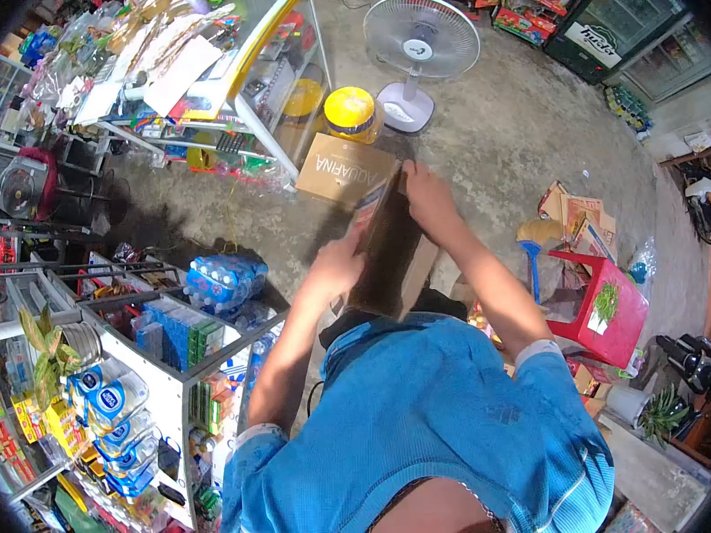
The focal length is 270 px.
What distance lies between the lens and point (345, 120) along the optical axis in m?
1.05

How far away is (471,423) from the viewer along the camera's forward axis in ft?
0.64

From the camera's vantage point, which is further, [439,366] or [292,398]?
[292,398]

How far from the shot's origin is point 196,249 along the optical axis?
4.622 ft

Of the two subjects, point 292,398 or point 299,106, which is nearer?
point 292,398

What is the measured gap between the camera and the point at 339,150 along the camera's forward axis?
3.631 feet

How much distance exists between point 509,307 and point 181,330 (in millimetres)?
928

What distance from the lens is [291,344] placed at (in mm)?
352

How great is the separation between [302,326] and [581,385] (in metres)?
1.72

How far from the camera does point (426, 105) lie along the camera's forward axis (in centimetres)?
128.5

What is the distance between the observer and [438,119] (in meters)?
1.36

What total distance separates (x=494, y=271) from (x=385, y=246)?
0.40 m

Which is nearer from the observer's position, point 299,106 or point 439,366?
point 439,366

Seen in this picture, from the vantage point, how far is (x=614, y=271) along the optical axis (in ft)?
2.89

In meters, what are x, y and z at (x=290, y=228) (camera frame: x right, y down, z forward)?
(-0.341, -0.201, 1.415)

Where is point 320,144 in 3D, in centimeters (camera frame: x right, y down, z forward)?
(-15.4, -53.6, 110.8)

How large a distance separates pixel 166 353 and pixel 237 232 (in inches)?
31.93

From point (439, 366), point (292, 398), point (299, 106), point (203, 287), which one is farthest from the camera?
point (203, 287)

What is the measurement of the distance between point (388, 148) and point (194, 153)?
1075 millimetres

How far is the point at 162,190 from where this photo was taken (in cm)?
143.2

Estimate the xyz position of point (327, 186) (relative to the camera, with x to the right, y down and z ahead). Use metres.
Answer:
(-0.115, -0.332, 1.103)

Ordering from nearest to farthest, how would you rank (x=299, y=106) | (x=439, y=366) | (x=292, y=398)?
(x=439, y=366) < (x=292, y=398) < (x=299, y=106)

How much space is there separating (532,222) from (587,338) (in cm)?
72.9
